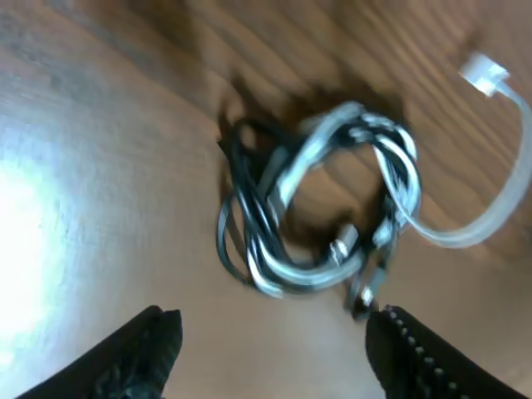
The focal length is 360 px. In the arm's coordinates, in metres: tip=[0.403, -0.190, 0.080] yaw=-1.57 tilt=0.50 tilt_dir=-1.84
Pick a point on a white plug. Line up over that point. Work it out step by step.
White plug: at (483, 72)
Going straight down, the gripper lands at: (182, 180)
Gap right in the picture ~ 0.176 m
Gap up in the picture ~ 0.029 m
Picture right, in the arm's axes = (cos(yaw), sin(yaw)) = (cos(-1.57), sin(-1.57)) = (0.001, -1.000)
Picture up, in the arm's axes = (-sin(yaw), cos(yaw)) = (1.000, 0.001)
Move = gap right * picture right + gap up * picture up = 0.176 * (0.001, -1.000) + 0.029 * (1.000, 0.001) = (0.029, -0.176) m
Goal = tip + move = (0.403, -0.190) + (0.029, -0.176) = (0.432, -0.366) m
Length of the move = sqrt(0.029**2 + (-0.176)**2) = 0.178 m
Lined up before the move (within 0.02 m)? 0.178 >= 0.02, so no
